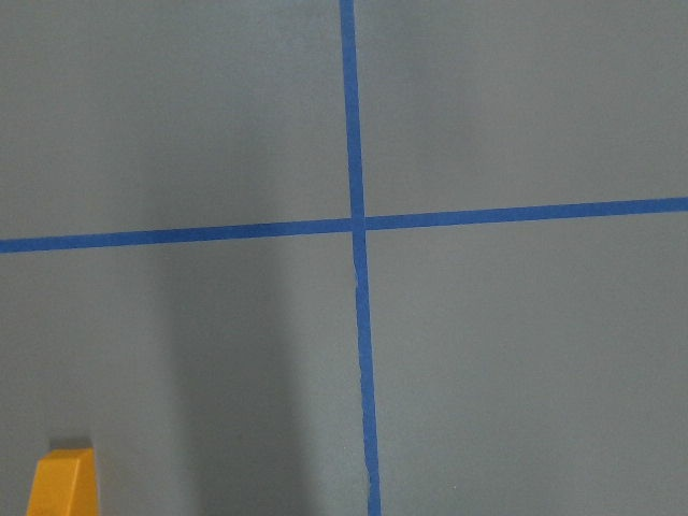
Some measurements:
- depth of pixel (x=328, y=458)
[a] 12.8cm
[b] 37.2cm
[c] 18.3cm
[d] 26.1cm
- b
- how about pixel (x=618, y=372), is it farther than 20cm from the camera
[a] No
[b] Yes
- b
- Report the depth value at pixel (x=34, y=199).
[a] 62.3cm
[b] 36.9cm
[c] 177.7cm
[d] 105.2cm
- b
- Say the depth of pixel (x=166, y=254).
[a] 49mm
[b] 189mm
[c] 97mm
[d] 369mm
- d
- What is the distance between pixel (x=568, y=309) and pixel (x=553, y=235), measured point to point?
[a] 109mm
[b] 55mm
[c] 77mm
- b
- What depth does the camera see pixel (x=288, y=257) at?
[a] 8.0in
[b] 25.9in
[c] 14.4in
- c
